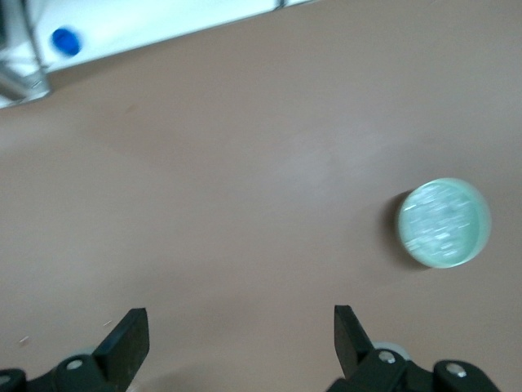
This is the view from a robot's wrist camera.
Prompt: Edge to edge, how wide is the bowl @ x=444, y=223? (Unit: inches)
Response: 5.3 in

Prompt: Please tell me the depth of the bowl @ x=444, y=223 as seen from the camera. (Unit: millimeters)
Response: 500 mm

